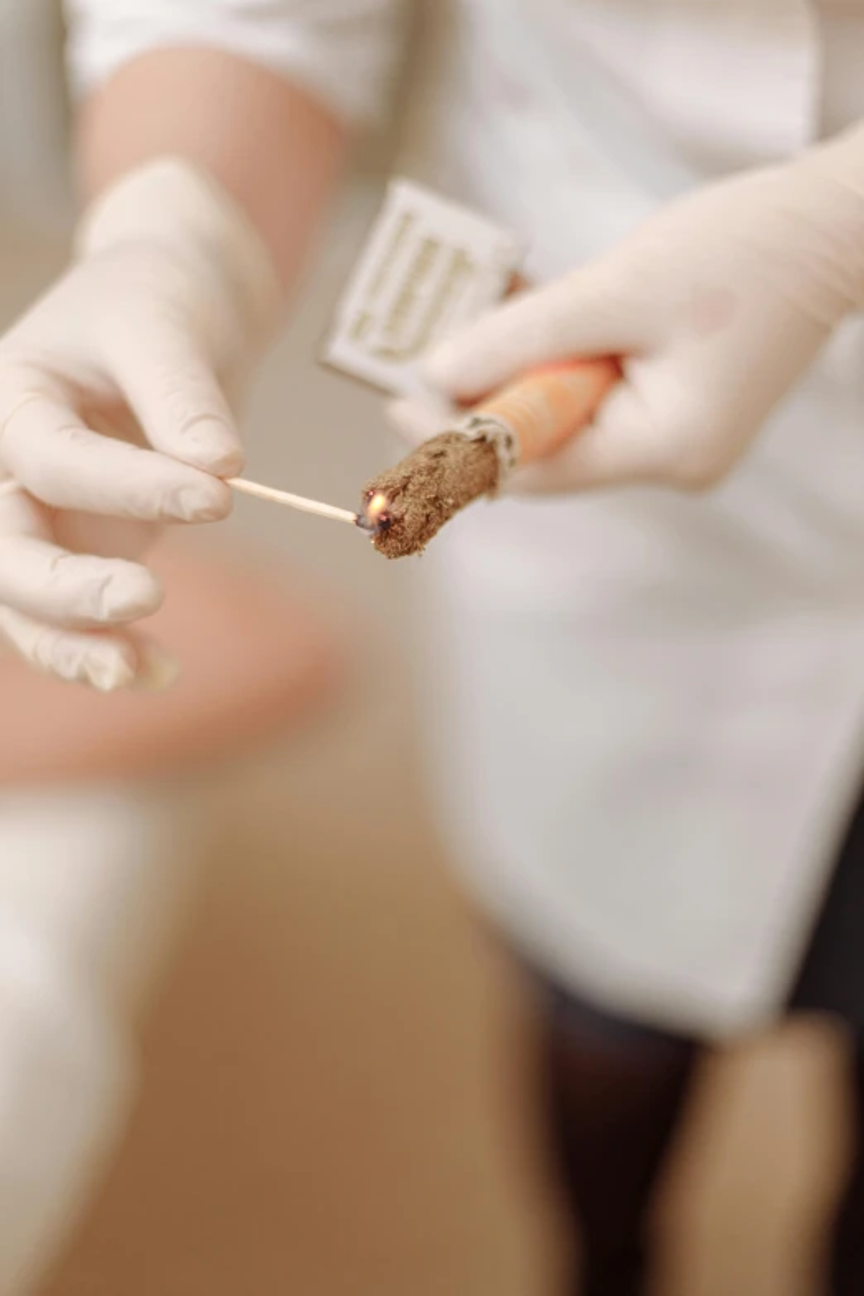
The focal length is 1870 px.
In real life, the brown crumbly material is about 4 centimeters long.
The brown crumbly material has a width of 2 centimeters.
